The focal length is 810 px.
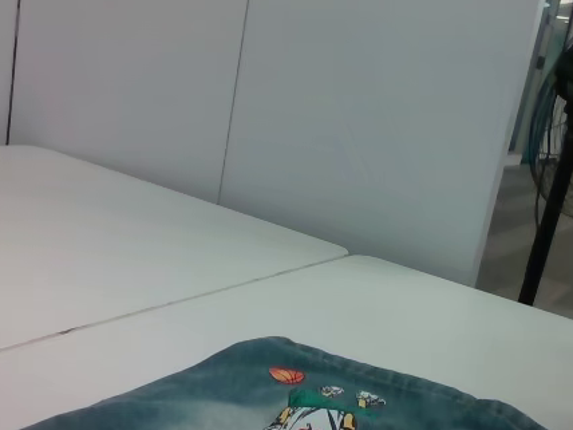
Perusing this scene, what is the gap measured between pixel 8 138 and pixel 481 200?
0.748 meters

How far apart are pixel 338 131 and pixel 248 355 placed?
1.692 feet

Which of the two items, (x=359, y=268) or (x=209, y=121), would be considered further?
(x=209, y=121)

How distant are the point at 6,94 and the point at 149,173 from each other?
250 millimetres

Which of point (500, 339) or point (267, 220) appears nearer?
point (500, 339)

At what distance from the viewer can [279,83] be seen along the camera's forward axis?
43.86 inches

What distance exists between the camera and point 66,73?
1.255 meters

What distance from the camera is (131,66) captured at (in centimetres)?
121.1

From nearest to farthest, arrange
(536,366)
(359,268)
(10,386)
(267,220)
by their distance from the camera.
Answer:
1. (10,386)
2. (536,366)
3. (359,268)
4. (267,220)

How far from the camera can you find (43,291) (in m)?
0.707

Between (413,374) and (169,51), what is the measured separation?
2.257 feet

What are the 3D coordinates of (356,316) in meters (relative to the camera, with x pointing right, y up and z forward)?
(0.068, -0.099, 0.784)

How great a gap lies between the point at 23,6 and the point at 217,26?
32.2 centimetres

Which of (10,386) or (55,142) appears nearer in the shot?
(10,386)

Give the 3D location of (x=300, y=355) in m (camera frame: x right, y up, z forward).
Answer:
(0.011, -0.112, 0.643)

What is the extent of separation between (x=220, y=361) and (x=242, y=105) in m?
0.596

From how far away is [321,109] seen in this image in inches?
42.85

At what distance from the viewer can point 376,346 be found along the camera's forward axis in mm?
714

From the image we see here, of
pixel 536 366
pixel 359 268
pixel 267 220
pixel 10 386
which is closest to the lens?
pixel 10 386

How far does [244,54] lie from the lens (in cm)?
113.2

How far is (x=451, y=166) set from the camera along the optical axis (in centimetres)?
101.4

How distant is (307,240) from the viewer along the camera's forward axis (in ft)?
3.427

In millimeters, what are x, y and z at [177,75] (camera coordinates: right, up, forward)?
(-155, 198, 1183)
